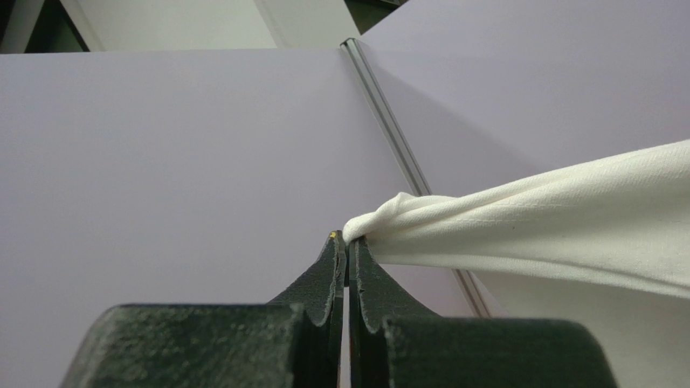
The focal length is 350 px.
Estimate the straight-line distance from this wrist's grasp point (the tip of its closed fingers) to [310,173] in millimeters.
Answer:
416

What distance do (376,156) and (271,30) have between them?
537 mm

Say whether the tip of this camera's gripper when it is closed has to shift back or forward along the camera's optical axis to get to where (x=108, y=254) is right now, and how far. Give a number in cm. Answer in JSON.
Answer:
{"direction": "forward", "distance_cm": 16.9}

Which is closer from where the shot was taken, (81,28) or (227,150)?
(227,150)

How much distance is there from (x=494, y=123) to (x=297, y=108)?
0.39 metres

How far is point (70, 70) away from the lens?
0.34m

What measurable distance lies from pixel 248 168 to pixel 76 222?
201mm

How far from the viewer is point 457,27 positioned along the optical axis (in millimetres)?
658

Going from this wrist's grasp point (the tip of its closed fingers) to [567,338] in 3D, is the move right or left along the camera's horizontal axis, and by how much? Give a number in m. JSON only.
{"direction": "right", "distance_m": 0.021}

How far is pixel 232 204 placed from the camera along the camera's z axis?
431 mm

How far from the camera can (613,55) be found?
57.2 cm

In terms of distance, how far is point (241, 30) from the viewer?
1034 mm

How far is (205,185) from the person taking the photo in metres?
0.41

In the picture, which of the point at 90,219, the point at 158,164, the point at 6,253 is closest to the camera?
the point at 6,253

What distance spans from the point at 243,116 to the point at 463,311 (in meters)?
0.65

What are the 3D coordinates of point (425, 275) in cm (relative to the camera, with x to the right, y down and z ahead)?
(15.8, 16.2, 73.2)

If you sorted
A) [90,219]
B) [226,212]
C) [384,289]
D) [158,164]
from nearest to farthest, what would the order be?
[384,289]
[90,219]
[158,164]
[226,212]

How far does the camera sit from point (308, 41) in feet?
3.53

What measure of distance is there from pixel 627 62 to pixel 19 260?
0.82 m

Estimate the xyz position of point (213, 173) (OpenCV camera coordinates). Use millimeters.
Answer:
(-166, -30, 426)

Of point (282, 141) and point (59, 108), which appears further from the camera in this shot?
point (282, 141)

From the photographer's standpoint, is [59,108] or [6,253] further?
[59,108]

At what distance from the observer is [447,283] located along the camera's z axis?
79.1 centimetres

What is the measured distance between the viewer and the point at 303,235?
19.60 inches

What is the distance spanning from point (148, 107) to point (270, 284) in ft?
0.81

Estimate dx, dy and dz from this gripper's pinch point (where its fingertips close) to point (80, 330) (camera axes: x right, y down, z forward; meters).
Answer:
(-0.223, 0.091, 0.137)

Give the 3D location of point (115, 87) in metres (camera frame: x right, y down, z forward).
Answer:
(-0.251, -0.118, 0.370)
